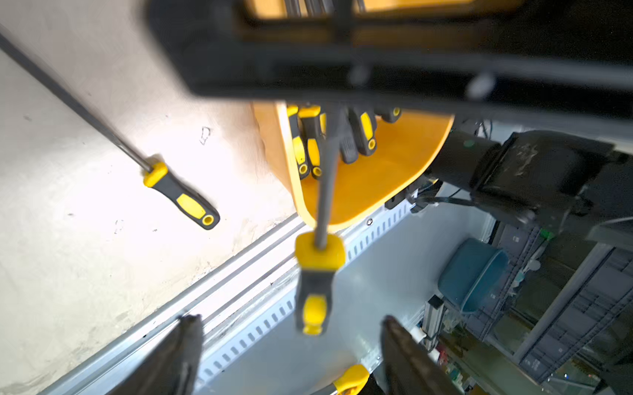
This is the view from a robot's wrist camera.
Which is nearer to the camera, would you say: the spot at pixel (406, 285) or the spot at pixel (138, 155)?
spot at pixel (138, 155)
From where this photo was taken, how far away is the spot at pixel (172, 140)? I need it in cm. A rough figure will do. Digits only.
15
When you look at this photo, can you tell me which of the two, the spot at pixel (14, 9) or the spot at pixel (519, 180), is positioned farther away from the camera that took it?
spot at pixel (519, 180)
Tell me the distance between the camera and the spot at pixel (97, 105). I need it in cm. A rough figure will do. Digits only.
12
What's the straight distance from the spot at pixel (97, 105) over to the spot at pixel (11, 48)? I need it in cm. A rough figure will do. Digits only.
3
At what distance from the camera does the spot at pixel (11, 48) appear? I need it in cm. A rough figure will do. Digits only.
9
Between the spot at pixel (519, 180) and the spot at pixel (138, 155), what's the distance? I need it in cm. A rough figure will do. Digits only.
32
